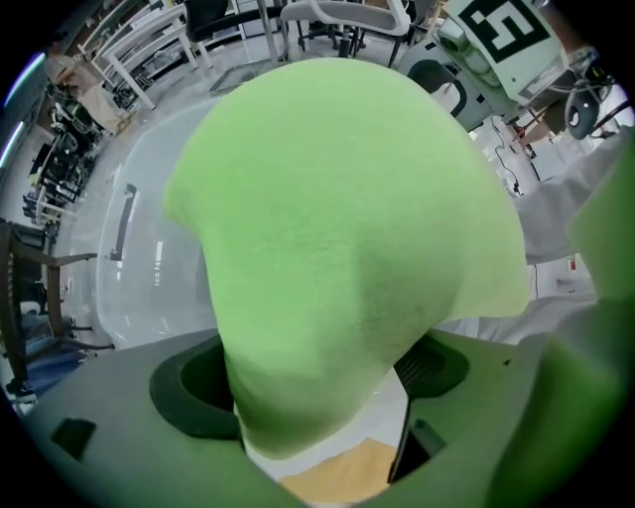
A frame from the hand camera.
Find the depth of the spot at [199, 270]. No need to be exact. Around 396 millimeters
